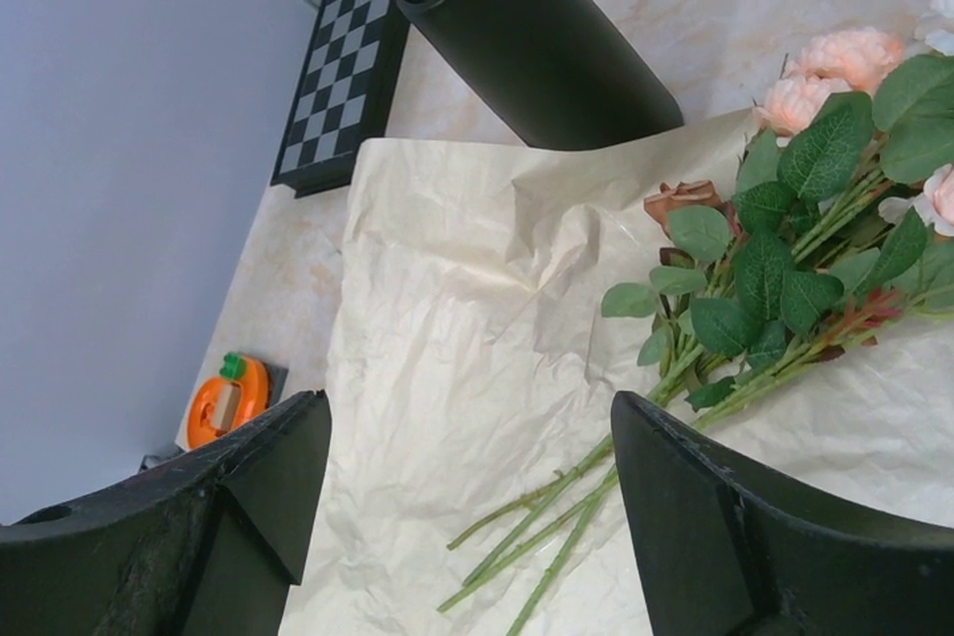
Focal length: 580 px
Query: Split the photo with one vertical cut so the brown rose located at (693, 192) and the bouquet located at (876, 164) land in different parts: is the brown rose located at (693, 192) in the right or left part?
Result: Left
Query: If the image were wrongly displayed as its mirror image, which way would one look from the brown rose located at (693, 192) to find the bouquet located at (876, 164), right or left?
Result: Left
